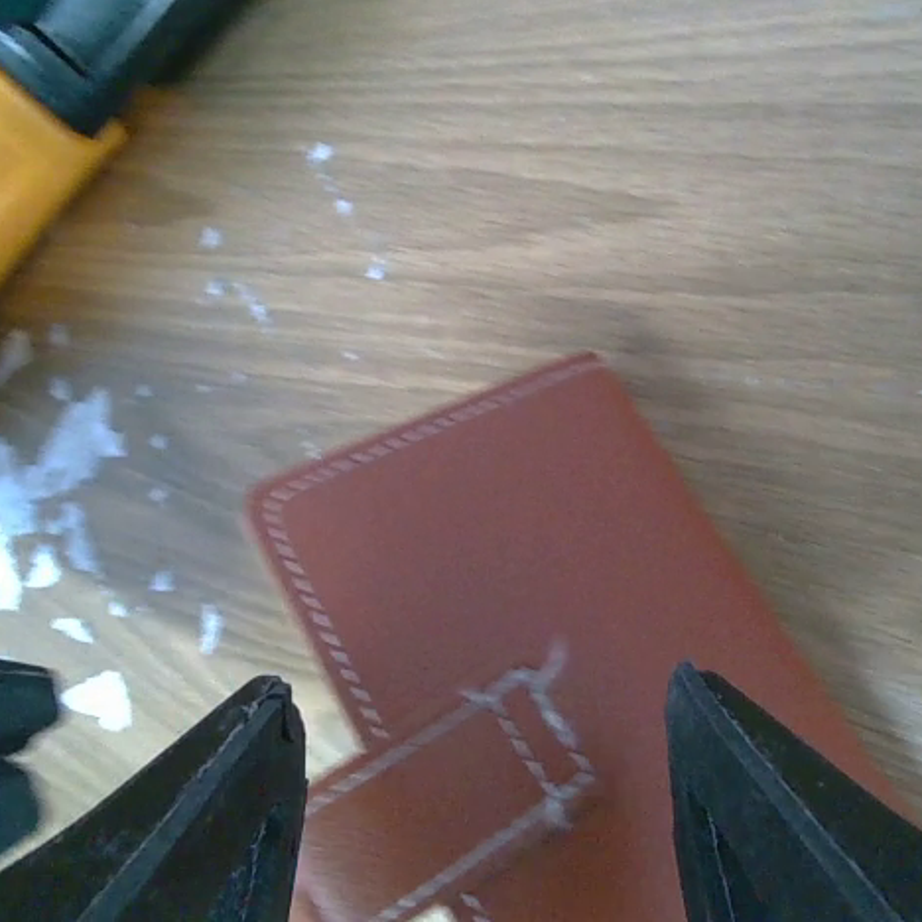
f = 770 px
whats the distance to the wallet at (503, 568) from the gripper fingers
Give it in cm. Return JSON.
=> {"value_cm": 3.5}
